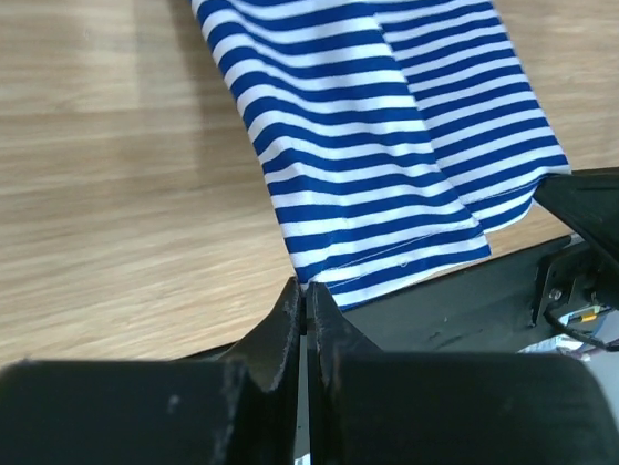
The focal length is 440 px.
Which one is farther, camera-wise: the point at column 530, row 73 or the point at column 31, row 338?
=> The point at column 530, row 73.
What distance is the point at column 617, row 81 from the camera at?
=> 34.4 centimeters.
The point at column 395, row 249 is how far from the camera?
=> 18.5 centimeters.
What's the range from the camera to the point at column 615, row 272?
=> 38.7 centimeters.
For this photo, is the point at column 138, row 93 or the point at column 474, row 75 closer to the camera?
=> The point at column 138, row 93.
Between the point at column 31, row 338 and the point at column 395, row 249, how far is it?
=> 16.4 centimeters.
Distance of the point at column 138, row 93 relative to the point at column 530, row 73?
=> 25.2 centimeters.
